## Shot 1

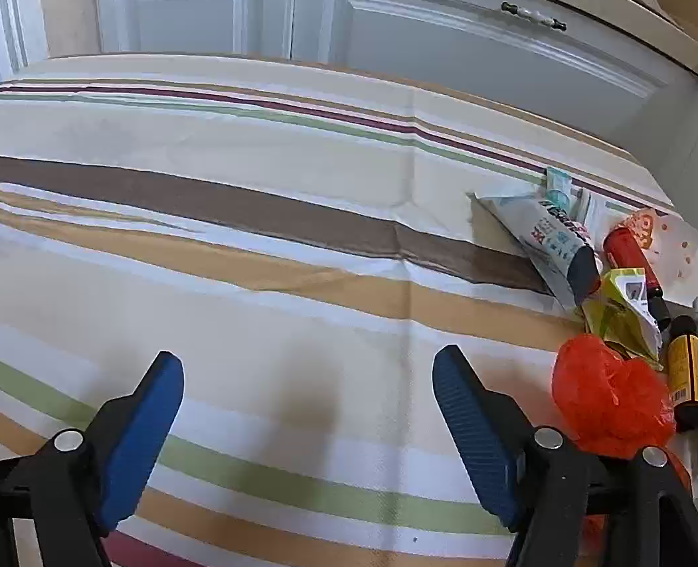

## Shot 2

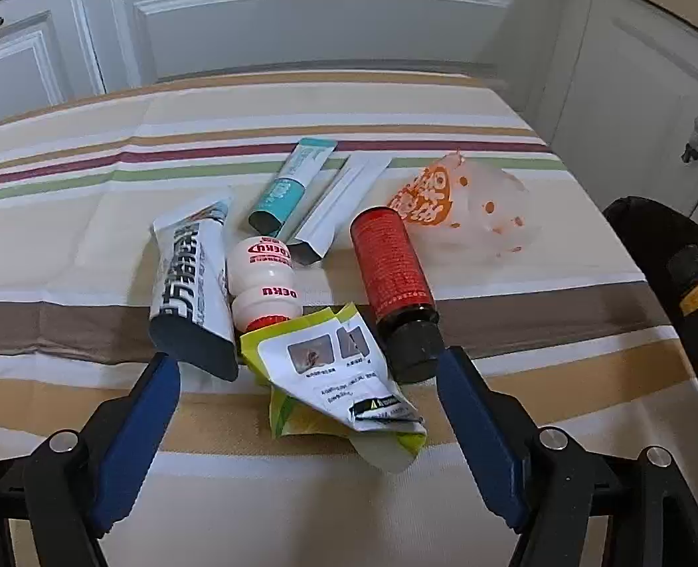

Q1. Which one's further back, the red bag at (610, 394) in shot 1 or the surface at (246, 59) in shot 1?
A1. The surface at (246, 59) in shot 1.

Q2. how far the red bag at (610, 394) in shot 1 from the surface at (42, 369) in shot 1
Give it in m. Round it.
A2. 0.22 m.

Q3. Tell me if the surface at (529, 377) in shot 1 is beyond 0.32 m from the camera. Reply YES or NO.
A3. NO.

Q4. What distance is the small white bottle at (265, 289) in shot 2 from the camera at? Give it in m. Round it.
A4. 0.14 m.

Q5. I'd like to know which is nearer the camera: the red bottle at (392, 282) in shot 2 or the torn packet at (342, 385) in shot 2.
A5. The torn packet.

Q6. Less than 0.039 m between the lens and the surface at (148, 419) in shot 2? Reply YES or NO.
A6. NO.

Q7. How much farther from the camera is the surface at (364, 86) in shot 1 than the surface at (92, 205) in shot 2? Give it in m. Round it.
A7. 0.15 m.

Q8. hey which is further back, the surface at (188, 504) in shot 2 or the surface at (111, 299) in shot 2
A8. The surface at (111, 299) in shot 2.

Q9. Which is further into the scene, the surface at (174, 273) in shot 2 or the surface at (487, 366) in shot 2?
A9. The surface at (487, 366) in shot 2.

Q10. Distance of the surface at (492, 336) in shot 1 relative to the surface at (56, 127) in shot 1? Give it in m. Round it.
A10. 0.34 m.

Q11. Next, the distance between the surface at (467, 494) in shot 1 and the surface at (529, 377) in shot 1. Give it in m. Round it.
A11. 0.06 m.

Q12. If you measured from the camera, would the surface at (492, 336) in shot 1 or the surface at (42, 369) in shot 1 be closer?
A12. The surface at (42, 369) in shot 1.

